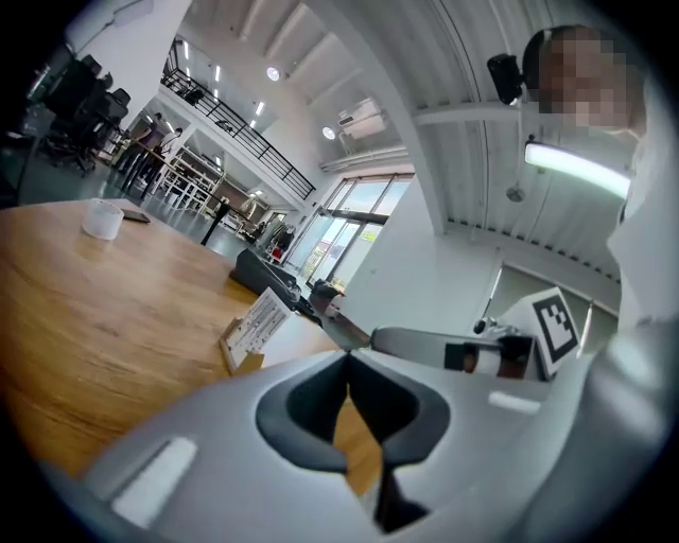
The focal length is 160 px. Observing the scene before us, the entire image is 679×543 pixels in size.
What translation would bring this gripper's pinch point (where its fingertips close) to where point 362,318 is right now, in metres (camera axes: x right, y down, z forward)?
(0.353, 0.790, 2.668)

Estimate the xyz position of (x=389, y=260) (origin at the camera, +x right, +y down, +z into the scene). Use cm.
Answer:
(90.2, -21.1, 294.5)

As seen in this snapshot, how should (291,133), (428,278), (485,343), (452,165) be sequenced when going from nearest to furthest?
1. (485,343)
2. (452,165)
3. (428,278)
4. (291,133)

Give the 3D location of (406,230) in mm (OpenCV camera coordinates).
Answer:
(1275, -806, 2977)

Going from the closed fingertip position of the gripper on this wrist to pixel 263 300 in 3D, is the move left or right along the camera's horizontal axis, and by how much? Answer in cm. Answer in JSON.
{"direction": "left", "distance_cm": 14.9}

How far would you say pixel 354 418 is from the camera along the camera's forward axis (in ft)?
0.896

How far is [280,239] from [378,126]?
431.8cm

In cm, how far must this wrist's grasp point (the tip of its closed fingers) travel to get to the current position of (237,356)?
22.8

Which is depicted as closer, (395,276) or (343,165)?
(395,276)

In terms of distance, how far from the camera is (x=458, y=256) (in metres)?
2.240

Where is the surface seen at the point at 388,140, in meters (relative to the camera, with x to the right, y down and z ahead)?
(1.374, -3.860, 3.841)

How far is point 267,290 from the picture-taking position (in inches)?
11.16

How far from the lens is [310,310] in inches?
30.41

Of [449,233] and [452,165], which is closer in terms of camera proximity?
[452,165]

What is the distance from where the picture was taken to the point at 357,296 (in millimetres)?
3029

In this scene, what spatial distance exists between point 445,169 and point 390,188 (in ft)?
9.223

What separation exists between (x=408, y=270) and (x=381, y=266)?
54.3 centimetres

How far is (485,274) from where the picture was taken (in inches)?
75.52

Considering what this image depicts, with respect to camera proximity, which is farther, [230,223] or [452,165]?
[230,223]

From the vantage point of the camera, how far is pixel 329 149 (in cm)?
538.7

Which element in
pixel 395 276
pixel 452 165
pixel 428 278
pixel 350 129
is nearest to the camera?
pixel 452 165

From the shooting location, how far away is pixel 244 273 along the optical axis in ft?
1.895

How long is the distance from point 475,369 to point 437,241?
2977mm

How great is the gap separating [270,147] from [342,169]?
106.96 inches

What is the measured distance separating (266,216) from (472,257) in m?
6.466

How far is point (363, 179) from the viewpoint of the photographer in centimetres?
508.1

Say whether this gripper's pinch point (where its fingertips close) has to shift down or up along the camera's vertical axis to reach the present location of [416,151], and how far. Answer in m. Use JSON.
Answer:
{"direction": "up", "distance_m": 1.374}
